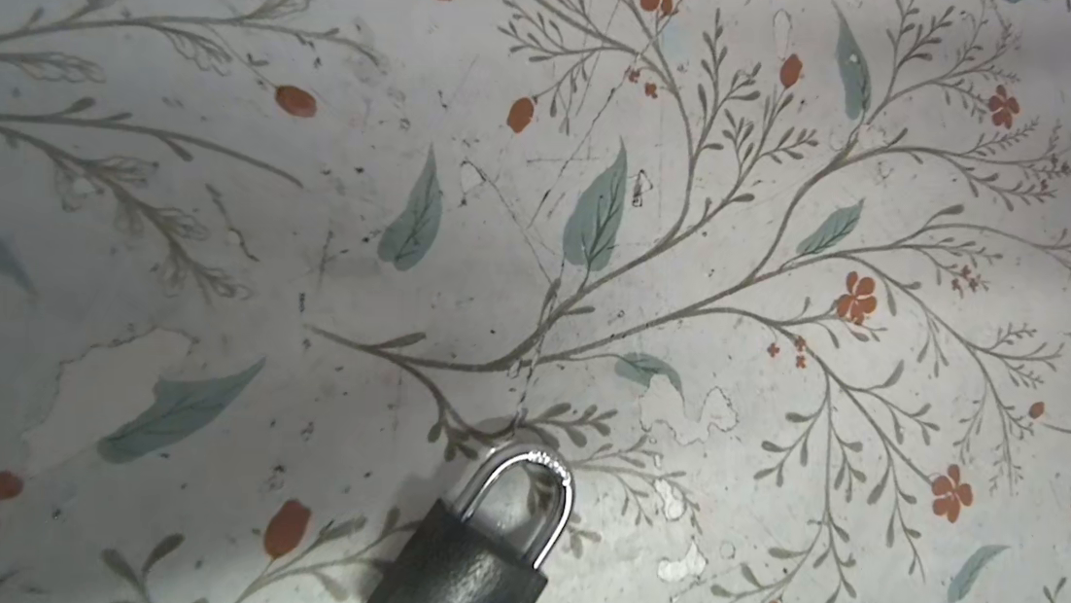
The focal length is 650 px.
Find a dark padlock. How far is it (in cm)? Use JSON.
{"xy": [459, 600], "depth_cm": 14.1}
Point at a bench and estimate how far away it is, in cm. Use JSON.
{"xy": [1025, 104], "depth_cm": 22.8}
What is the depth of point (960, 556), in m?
0.219
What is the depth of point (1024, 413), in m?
0.231
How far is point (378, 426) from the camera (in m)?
0.146
